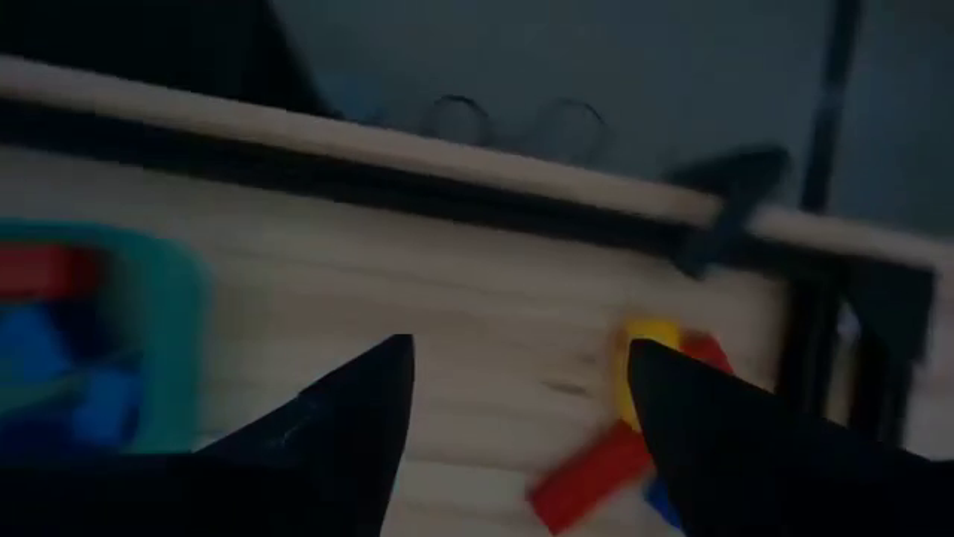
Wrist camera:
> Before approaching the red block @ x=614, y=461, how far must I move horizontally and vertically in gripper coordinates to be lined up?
The sideways and vertical offset from the gripper's axis to the red block @ x=614, y=461 is 6.3 cm right and 13.7 cm down.
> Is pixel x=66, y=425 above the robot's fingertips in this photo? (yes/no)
No.
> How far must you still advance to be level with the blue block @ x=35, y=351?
It's 8.3 cm.
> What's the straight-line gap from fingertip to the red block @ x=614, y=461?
Estimated at 19.1 cm.
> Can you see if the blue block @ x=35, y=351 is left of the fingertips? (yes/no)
yes
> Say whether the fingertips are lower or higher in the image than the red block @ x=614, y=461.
In the image, the fingertips appear higher than the red block @ x=614, y=461.
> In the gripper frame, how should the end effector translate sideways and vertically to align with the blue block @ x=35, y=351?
The gripper should go 20.1 cm left and 4.8 cm down.
